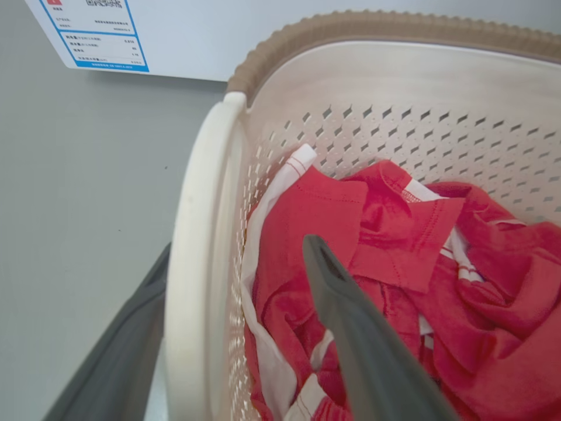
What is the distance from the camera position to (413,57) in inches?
6.44

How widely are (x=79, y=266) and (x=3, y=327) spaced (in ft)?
0.24

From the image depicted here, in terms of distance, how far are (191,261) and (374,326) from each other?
50 millimetres

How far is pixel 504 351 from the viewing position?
0.18 metres

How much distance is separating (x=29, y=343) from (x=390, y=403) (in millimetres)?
260

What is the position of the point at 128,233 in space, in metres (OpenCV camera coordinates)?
(-0.128, 0.019, 0.230)

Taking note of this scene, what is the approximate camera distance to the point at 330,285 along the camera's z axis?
8.5cm

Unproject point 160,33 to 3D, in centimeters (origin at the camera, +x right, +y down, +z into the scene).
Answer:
(-9.4, -13.9, 22.0)

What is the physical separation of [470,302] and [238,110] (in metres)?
0.21

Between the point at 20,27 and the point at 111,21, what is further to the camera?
the point at 20,27

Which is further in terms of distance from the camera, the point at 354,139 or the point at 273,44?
the point at 354,139

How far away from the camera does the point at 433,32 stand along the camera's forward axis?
155 mm

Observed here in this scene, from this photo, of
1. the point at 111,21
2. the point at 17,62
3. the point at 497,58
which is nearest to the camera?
the point at 497,58

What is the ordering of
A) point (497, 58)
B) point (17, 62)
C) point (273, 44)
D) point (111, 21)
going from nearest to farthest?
point (273, 44)
point (497, 58)
point (111, 21)
point (17, 62)

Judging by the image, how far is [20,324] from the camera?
7.70 inches

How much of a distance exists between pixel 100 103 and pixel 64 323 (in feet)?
0.67

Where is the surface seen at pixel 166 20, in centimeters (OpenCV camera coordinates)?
(-8.5, -14.3, 21.0)

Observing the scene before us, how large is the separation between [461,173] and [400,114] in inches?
3.68

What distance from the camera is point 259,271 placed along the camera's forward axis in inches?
7.70

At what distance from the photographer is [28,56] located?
27.4 centimetres

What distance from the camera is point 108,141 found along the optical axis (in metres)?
0.26

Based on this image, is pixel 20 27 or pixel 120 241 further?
pixel 20 27

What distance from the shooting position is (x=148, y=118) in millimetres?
269
